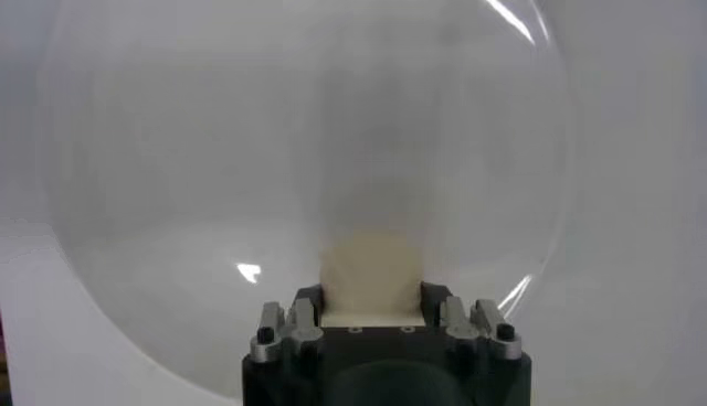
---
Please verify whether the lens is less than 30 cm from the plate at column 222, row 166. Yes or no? yes
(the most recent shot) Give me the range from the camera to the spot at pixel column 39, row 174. around 20.8 cm
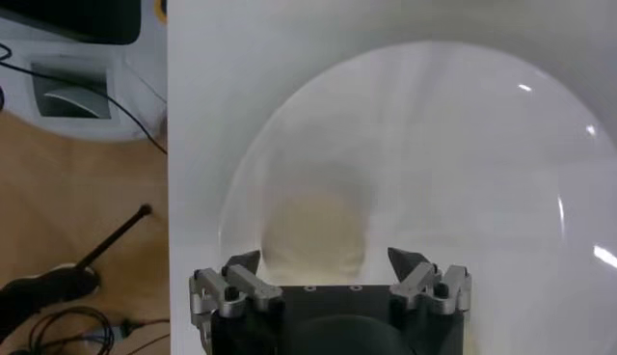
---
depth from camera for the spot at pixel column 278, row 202 around 23.9 cm
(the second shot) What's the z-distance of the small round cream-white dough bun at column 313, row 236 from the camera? around 24.5 cm
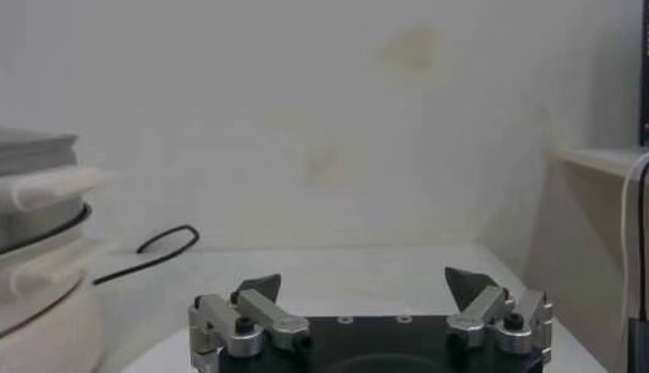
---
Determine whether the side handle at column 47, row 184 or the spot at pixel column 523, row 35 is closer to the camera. the side handle at column 47, row 184
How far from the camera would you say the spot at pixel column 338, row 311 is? around 46.8 cm
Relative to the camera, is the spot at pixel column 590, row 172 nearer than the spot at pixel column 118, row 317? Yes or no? no
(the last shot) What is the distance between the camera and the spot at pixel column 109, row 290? around 58.2 cm
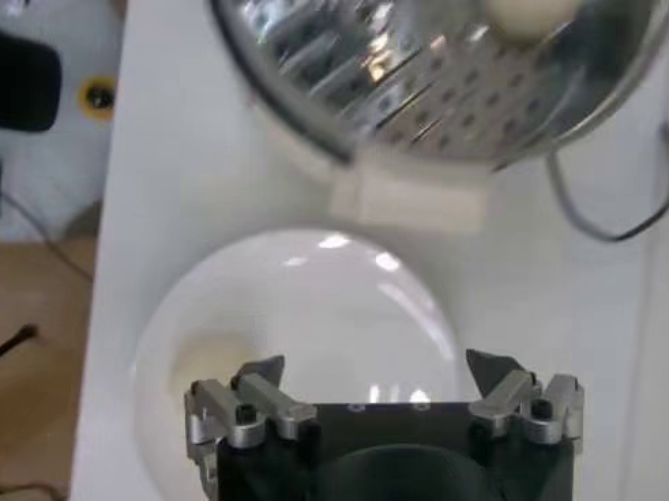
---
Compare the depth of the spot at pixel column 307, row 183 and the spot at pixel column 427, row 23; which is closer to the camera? the spot at pixel column 427, row 23
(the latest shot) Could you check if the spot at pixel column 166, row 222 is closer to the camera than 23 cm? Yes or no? no
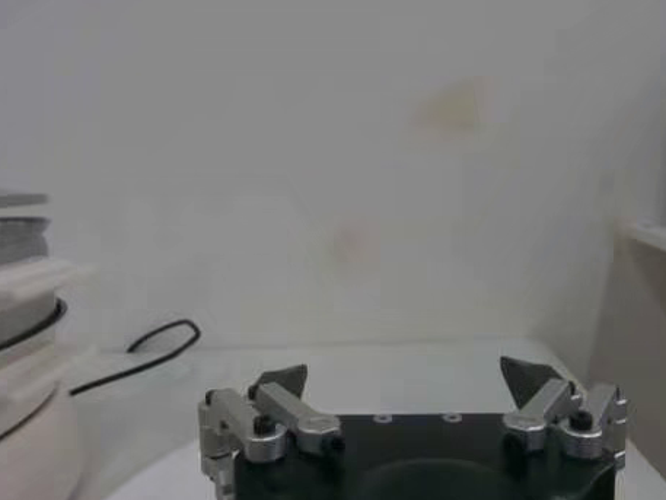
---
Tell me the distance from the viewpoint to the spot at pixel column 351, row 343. around 68.7 cm
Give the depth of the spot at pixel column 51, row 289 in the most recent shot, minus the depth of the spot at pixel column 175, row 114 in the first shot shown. 11.4 cm
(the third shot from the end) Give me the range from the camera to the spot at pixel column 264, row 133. around 66.5 cm
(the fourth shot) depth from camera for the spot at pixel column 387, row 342 around 45.1 cm
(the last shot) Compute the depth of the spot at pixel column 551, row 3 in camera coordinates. around 58.4 cm
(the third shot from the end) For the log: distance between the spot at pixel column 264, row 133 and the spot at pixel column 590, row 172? around 54.0 cm
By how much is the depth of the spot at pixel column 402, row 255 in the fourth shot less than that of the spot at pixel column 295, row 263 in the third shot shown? 17.3 cm
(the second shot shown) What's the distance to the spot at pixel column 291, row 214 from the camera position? around 24.1 cm
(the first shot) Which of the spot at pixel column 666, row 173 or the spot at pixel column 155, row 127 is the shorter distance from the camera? the spot at pixel column 155, row 127
